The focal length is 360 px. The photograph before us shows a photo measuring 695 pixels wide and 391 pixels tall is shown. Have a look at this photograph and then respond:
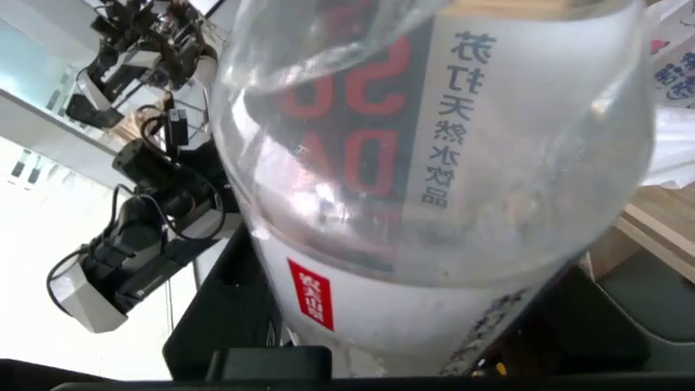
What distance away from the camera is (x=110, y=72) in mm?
1421

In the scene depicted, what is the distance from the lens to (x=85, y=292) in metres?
0.526

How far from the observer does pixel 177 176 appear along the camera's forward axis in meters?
0.493

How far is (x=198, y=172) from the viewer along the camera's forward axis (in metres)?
0.498

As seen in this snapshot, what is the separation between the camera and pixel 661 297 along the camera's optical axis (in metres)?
0.926

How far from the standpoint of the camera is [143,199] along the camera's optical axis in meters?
0.495

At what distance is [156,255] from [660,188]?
0.684m

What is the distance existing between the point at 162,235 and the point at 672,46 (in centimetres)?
77.3

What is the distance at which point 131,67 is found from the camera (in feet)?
4.756

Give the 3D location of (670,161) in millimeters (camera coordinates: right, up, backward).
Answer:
(350, 36, -382)

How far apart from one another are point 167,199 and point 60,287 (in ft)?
0.735

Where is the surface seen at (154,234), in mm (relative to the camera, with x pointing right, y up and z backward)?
(-281, -58, -515)

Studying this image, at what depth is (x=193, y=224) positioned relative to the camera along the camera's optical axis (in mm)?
524

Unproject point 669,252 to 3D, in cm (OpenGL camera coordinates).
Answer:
(37.3, -6.8, -40.7)

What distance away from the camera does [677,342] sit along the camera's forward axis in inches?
34.28

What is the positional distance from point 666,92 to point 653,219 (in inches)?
7.37

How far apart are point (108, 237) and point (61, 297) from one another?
12.1cm
